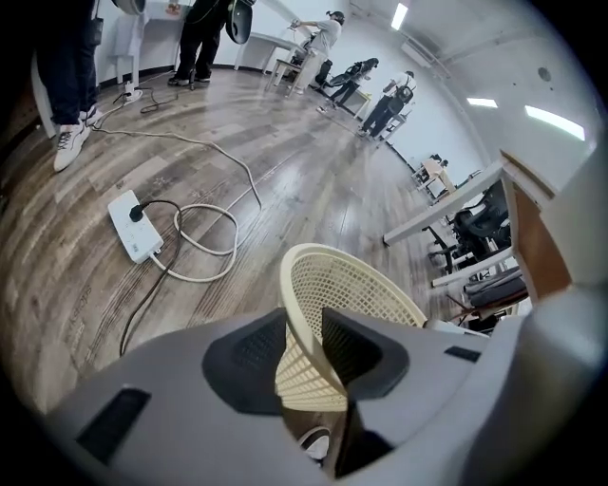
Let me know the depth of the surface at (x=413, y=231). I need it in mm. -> 612 millimetres
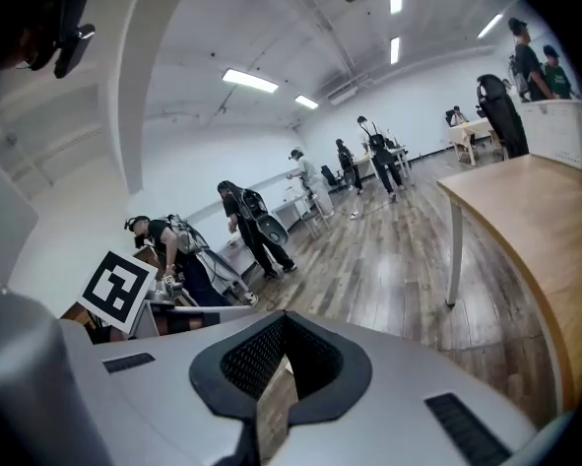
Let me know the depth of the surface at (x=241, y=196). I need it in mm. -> 1645 millimetres
